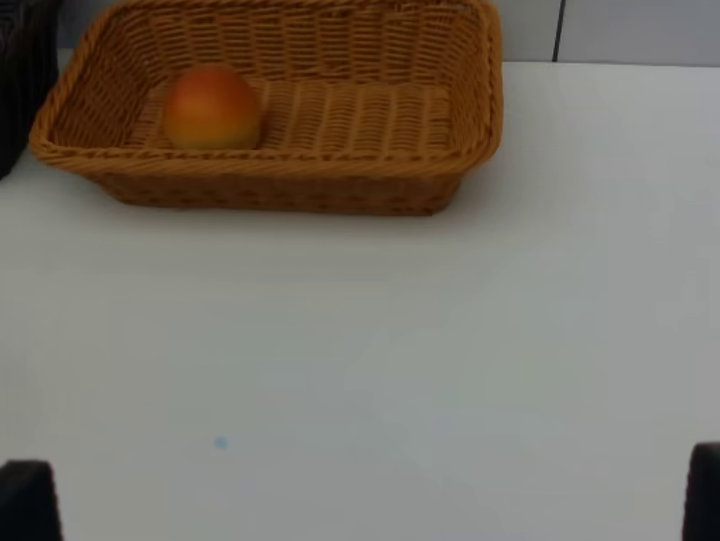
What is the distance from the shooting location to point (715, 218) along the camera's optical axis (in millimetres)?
557

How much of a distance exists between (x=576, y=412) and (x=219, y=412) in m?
0.19

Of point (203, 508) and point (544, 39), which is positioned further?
point (544, 39)

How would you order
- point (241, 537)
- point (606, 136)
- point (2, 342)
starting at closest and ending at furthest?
point (241, 537) < point (2, 342) < point (606, 136)

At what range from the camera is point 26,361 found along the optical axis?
19.22 inches

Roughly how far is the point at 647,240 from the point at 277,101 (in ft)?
0.96

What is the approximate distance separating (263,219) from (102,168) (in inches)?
4.35

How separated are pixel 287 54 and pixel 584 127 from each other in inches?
9.23

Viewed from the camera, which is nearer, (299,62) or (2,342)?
(2,342)

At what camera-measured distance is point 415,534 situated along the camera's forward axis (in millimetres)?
406

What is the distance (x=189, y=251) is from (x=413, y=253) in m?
0.15

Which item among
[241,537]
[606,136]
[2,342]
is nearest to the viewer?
[241,537]

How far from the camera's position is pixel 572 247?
0.54 m

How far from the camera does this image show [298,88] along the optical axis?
66.2 cm

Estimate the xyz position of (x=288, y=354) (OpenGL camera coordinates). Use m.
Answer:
(-0.042, -0.049, -0.486)

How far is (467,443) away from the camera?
1.446 ft

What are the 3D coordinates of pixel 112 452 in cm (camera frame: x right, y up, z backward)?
(-13.1, -9.6, -44.4)

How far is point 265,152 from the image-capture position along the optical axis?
51.7cm

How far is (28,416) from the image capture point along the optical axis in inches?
18.13

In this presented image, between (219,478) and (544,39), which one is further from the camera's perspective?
(544,39)

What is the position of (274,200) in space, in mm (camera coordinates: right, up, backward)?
(-57, 47, -557)

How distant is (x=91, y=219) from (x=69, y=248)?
30mm

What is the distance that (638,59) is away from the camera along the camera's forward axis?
681 mm
